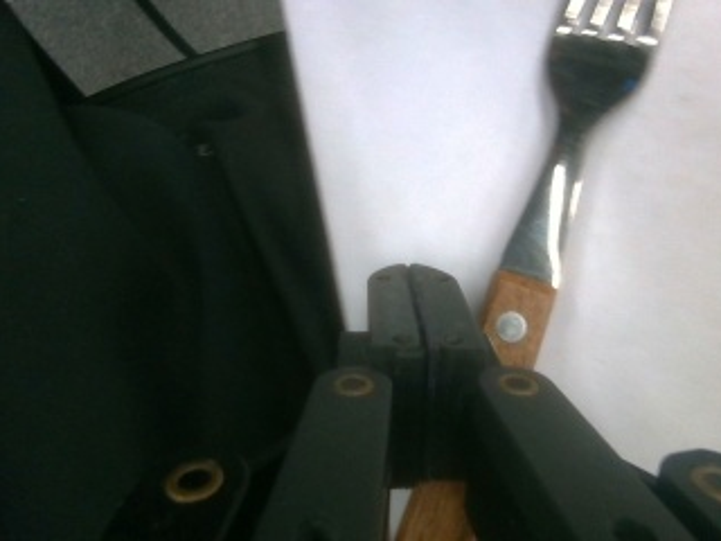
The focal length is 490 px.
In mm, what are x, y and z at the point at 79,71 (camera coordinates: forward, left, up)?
(1070, 614, 437)

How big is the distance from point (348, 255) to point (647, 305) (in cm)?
6.6

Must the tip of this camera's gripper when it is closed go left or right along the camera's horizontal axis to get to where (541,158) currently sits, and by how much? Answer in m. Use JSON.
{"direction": "right", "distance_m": 0.033}

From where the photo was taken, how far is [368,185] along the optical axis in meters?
0.121

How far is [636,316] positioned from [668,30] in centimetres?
6.9

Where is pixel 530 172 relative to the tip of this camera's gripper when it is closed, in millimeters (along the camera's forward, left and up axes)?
(1, -30, 29)

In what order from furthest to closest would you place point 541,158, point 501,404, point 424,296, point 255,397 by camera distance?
point 255,397 → point 541,158 → point 424,296 → point 501,404

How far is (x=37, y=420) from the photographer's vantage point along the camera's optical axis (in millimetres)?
129

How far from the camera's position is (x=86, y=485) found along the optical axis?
0.129 m

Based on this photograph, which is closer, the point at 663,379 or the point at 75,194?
the point at 663,379

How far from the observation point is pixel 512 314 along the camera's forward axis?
106mm

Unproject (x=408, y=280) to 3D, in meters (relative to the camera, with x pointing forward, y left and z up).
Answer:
(0.097, -0.010, -0.002)

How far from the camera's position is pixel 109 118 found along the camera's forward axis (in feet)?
0.663

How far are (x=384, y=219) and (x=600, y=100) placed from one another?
0.054 metres

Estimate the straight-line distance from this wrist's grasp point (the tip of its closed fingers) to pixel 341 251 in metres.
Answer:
0.019

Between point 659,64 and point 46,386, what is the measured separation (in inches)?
6.87

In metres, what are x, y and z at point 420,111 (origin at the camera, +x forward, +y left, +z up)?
(0.122, -0.015, 0.040)

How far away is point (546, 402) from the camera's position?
64 millimetres

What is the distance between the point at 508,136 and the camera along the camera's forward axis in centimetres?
11.6

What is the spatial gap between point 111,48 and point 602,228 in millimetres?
1222

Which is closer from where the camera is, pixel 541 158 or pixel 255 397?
pixel 541 158

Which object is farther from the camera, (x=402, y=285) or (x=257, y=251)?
(x=257, y=251)

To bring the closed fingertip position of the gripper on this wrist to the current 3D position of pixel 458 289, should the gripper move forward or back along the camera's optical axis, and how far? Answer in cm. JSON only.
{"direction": "back", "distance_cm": 2.3}

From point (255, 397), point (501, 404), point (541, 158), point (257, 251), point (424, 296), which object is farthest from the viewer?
point (257, 251)

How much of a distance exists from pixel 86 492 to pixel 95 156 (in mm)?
118

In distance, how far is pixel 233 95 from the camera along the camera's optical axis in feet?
0.805

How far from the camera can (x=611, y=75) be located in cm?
10.6
